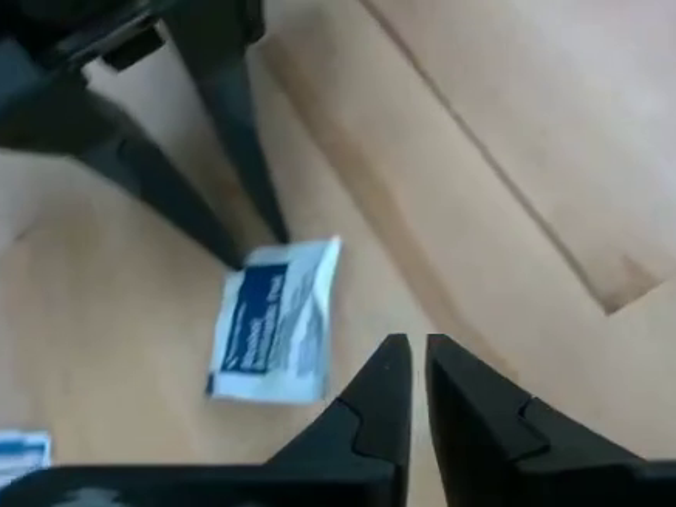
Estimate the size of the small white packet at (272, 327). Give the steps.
True size ≈ 5.0 cm
Edge pixels: (266, 400), (280, 247)
Size in pixels = √((280 − 266)² + (400 − 247)²) = 154 px
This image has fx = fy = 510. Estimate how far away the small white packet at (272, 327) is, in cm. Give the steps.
Distance from the camera = focal length × true size / size in pixels = 510 × 5.0 / 154 = 16.6 cm
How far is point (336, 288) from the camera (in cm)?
16.4
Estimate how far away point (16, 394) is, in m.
0.180
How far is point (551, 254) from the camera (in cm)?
15.2
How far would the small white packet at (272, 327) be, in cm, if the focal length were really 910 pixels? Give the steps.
Distance from the camera = focal length × true size / size in pixels = 910 × 5.0 / 154 = 29.5 cm
